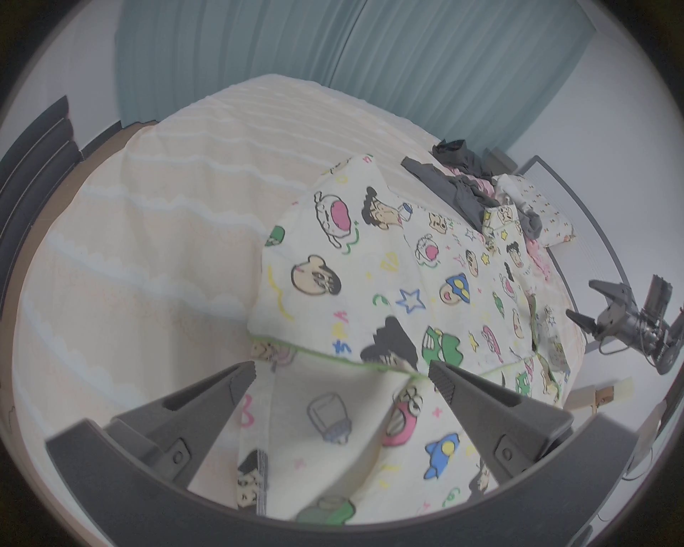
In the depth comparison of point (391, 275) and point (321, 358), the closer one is point (321, 358).
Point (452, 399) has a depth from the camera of 6.7 centimetres.
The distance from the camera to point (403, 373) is 11.4 centimetres.
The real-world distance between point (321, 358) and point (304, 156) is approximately 26.1 centimetres.
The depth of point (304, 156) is 23.9 centimetres.
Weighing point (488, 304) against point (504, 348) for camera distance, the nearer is point (504, 348).
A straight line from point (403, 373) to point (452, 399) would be 4.9 centimetres long.
